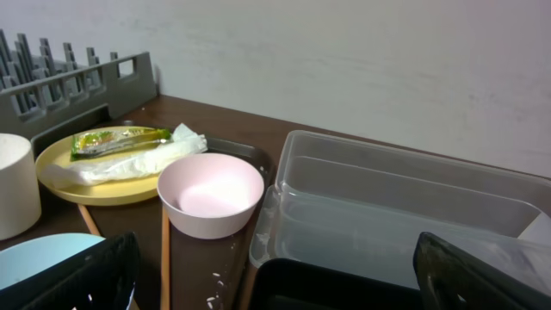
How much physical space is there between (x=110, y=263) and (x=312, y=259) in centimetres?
25.4

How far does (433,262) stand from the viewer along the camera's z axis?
0.082 m

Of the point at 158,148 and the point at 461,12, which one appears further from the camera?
the point at 461,12

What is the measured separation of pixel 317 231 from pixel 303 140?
0.109m

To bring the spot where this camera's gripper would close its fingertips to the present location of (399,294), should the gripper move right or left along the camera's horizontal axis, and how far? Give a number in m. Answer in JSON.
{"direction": "right", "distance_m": 0.110}

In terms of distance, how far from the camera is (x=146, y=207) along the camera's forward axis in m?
0.330

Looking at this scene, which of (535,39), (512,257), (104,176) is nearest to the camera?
(512,257)

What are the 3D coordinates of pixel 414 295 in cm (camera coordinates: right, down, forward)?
(12.1, 12.2, 23.7)

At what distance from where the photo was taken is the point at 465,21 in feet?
1.578

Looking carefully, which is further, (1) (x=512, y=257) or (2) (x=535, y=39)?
(2) (x=535, y=39)

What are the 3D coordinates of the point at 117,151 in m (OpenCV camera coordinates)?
(-0.230, -0.003, 0.411)

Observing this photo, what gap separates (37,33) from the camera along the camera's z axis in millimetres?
636

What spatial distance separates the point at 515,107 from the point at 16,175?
2.471ft

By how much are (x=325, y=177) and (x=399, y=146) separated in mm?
315

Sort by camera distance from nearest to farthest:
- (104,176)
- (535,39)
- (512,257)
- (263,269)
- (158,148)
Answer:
(263,269), (512,257), (104,176), (158,148), (535,39)

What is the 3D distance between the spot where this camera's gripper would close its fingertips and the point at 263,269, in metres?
0.159

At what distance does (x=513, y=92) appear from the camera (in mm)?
516

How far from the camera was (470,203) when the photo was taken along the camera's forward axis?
359mm

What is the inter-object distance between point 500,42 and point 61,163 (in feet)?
2.359

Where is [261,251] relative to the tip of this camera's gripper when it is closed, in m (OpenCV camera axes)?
(-0.012, 0.070, 0.204)

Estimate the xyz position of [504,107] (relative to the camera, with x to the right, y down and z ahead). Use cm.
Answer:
(44.4, -8.9, 53.0)

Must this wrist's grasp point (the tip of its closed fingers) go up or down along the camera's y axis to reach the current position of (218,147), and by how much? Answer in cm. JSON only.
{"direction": "up", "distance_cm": 4.5}

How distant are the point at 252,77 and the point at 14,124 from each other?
0.395m

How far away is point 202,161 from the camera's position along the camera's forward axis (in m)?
0.363

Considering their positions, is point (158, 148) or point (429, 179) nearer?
point (429, 179)

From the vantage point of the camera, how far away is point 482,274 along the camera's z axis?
6.5 cm

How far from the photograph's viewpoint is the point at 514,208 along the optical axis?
349mm
